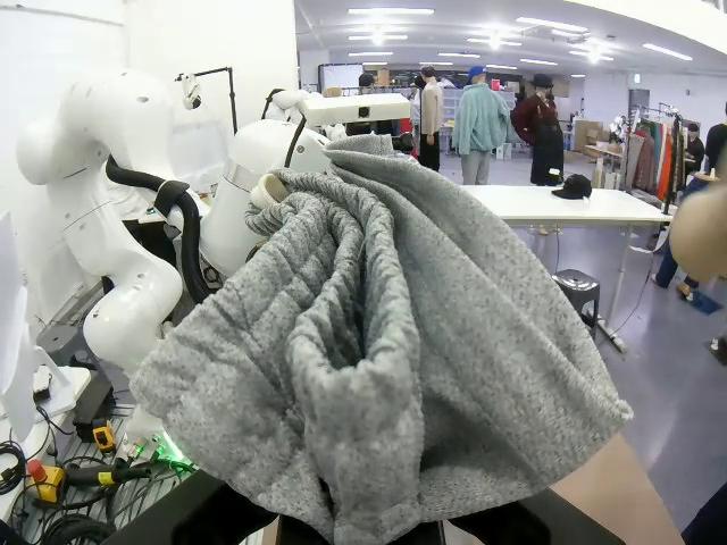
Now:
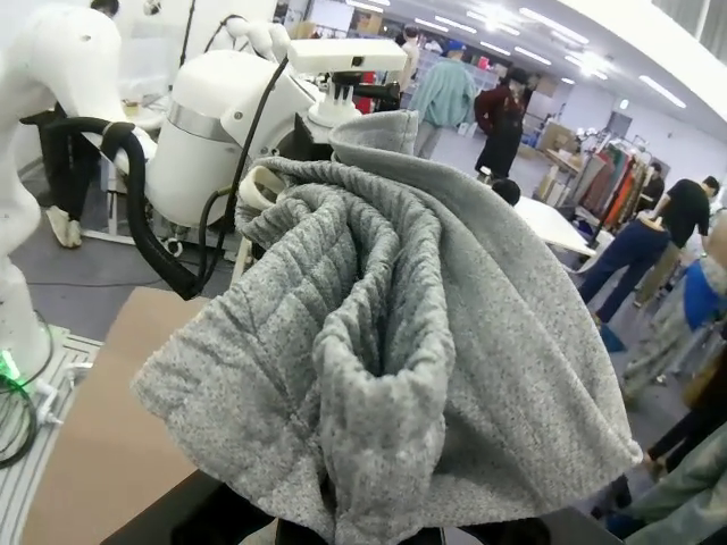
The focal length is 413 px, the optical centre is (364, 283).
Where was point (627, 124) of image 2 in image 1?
[646, 97]
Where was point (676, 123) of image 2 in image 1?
[690, 78]
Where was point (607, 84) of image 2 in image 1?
[615, 65]
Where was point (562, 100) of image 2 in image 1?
[579, 96]
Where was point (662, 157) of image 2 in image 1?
[689, 116]
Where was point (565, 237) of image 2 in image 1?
[642, 211]
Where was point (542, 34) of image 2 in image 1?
[543, 37]
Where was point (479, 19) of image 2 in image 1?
[482, 42]
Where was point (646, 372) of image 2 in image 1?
out of view
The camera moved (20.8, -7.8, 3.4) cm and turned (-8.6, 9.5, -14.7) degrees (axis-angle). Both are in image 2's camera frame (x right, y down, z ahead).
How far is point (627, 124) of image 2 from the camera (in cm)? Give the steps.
Same point in image 1: (646, 97)
Lens distortion: too large to triangulate
Estimated depth ≈ 538.2 cm
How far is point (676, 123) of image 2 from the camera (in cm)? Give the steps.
Same point in image 1: (690, 78)
Lens distortion: too large to triangulate
Estimated depth ≈ 464.6 cm
